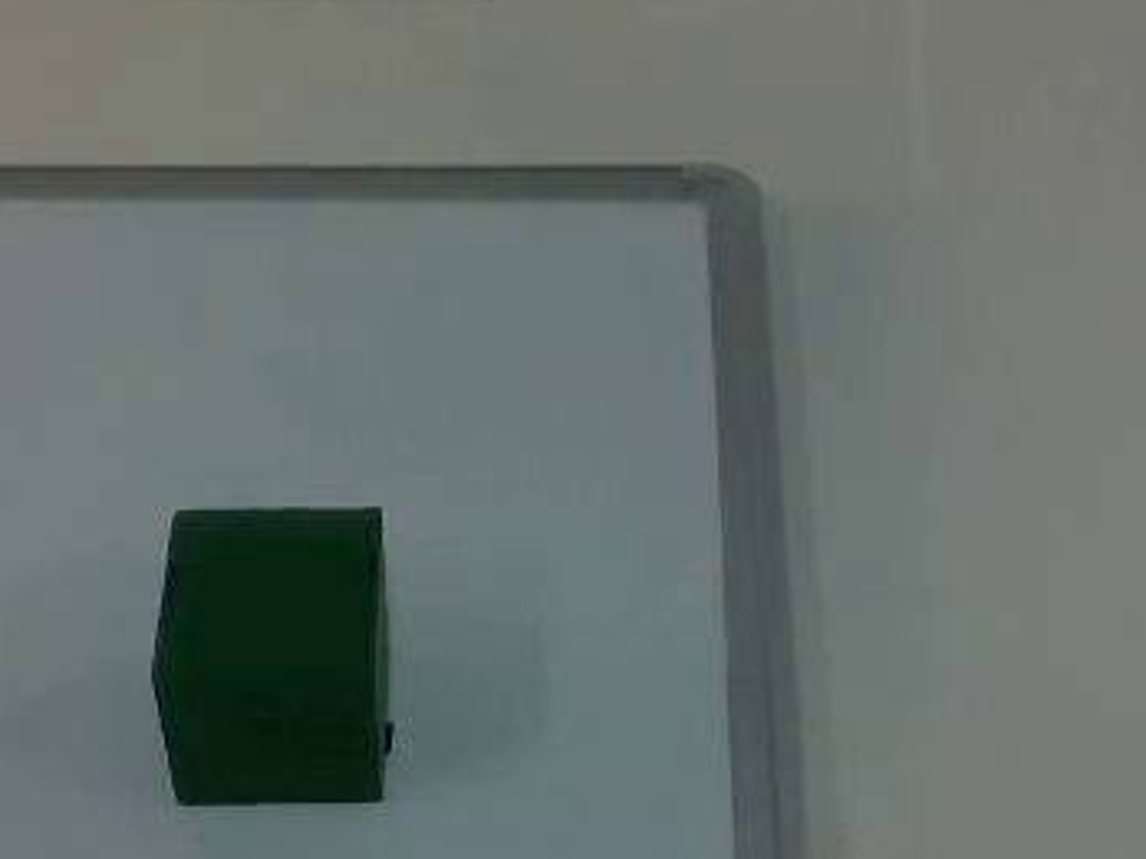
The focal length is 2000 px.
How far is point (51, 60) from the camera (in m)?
0.69
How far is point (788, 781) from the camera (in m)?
0.47
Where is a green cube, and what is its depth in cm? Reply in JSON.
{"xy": [274, 594], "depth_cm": 44.9}
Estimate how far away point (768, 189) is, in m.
0.63
